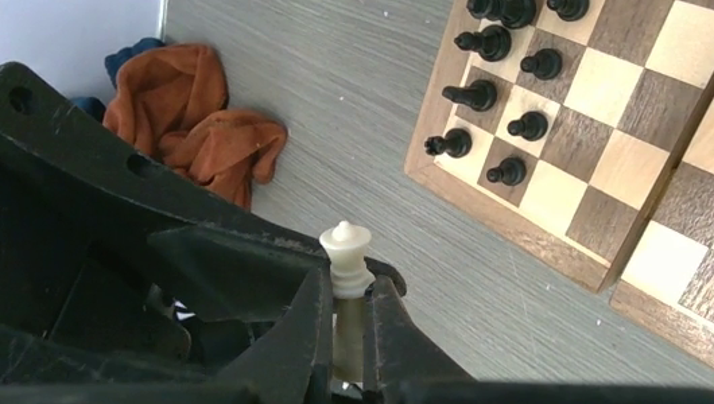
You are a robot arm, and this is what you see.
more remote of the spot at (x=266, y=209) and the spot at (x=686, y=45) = The spot at (x=266, y=209).
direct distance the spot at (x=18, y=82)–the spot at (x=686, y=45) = 25.5 centimetres.
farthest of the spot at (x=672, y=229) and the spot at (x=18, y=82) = The spot at (x=672, y=229).
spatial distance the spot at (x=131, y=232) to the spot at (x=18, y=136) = 3.6 centimetres.
